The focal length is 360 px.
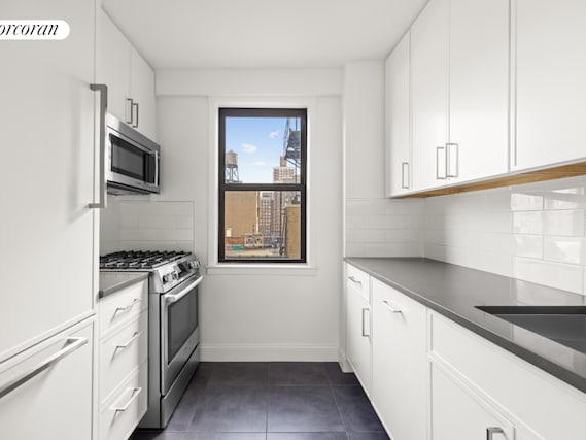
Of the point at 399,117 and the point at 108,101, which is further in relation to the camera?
the point at 399,117

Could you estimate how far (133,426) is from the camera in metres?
1.87

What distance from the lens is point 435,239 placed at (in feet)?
8.72

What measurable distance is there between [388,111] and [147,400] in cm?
252

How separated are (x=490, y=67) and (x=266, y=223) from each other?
7.12 feet

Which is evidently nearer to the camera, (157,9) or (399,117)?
(157,9)

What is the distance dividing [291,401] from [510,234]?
5.42 ft

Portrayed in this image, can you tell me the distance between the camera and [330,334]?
3.08 metres

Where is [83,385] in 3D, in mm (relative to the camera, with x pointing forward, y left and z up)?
(1370, 794, -629)

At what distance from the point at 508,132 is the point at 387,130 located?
4.91 ft

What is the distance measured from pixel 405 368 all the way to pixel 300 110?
2.34 m

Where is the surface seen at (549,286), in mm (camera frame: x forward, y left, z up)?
(1557, -1082, -283)

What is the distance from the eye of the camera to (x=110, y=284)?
166 cm

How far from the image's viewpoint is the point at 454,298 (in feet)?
4.38

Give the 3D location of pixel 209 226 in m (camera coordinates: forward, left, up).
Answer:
(3.06, 0.70, -0.05)

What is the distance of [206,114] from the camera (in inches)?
121

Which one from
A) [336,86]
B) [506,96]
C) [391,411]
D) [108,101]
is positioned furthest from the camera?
[336,86]

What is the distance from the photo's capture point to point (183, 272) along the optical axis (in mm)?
2560

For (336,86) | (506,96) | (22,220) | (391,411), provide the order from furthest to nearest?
(336,86)
(391,411)
(506,96)
(22,220)

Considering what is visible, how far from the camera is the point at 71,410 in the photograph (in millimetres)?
1280

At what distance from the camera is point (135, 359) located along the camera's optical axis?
6.35 ft

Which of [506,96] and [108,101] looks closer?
[506,96]

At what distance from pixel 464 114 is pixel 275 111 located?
73.9 inches
